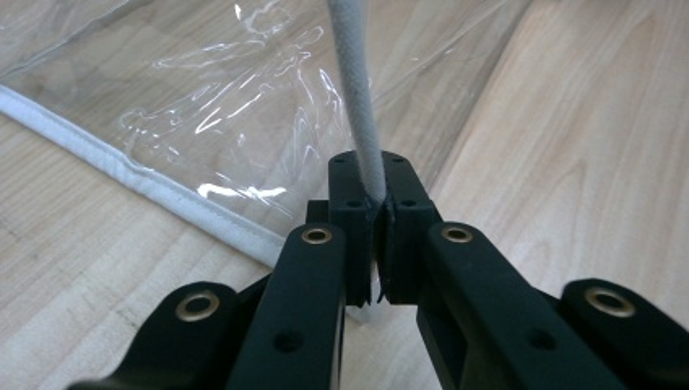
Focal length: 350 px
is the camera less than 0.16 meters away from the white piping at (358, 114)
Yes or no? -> Yes
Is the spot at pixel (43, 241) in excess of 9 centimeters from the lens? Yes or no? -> Yes
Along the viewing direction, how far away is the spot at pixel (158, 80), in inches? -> 6.7 inches
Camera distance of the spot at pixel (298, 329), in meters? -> 0.054 meters
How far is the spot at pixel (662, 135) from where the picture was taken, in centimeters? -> 17.8 centimeters
